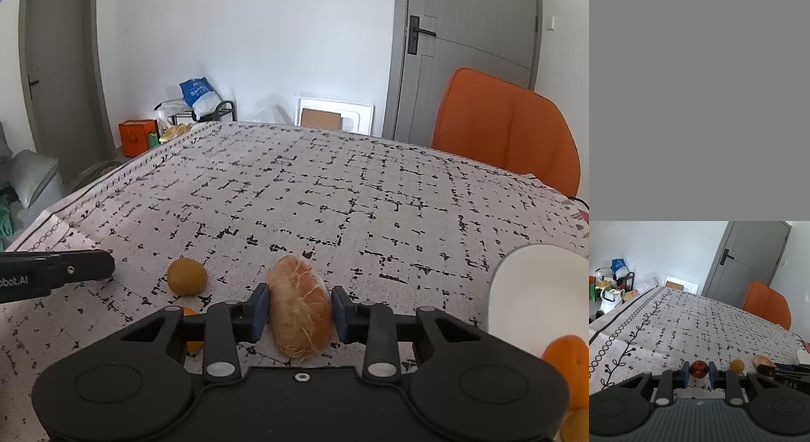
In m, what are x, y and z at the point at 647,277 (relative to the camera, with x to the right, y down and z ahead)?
(-0.726, -0.752, 1.548)

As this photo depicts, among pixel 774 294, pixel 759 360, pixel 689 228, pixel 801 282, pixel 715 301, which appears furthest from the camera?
pixel 689 228

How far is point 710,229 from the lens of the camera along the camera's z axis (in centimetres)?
120.3

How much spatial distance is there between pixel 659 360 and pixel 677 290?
1.157 ft

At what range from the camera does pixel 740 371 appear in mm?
193

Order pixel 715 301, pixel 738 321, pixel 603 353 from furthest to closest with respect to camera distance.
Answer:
pixel 715 301, pixel 738 321, pixel 603 353

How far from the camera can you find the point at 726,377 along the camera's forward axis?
0.09 meters

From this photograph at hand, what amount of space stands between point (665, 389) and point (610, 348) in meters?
0.14

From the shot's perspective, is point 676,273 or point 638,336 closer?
point 638,336

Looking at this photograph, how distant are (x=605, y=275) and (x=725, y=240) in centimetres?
172.7

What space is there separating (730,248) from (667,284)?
3.138 feet

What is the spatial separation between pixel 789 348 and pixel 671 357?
413 mm

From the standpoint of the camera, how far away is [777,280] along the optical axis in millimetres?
1394

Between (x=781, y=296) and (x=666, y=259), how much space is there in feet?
4.61

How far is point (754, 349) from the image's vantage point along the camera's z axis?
0.926ft

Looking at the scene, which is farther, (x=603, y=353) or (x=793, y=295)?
(x=793, y=295)

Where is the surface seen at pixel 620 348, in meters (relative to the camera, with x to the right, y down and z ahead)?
(-0.119, 0.024, 0.161)

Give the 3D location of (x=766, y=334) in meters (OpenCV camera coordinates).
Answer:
(0.229, 0.007, 0.391)

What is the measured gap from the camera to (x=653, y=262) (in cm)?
143.9

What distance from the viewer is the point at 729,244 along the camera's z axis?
130.7 cm

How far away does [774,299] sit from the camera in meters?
0.79

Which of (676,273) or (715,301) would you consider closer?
(715,301)

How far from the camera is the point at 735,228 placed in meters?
1.17
